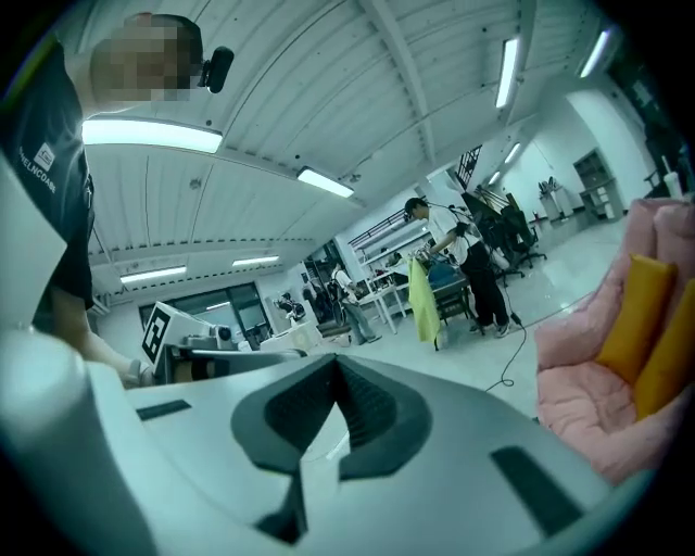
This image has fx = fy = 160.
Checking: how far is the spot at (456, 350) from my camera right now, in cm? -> 136.7
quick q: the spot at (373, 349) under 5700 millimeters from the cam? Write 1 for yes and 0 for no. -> 1
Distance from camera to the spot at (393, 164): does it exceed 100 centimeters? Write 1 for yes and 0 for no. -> 1
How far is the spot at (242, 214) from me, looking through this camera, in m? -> 2.298
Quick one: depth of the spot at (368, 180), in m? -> 2.905
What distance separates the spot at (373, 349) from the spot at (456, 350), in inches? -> 51.4
